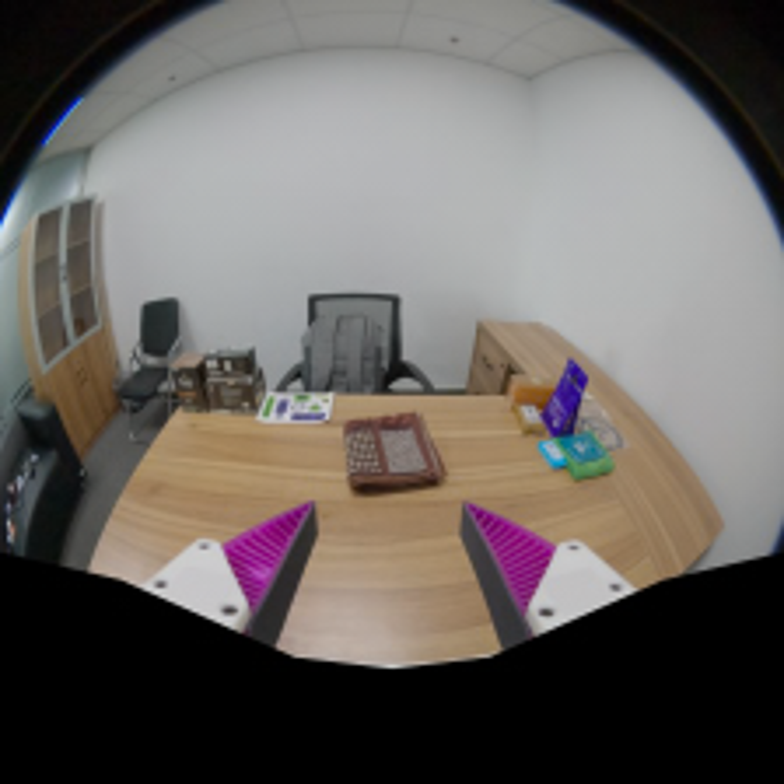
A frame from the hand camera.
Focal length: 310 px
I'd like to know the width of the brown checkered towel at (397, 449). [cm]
17.1 centimetres

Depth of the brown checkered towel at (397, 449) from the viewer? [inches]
24.3 inches

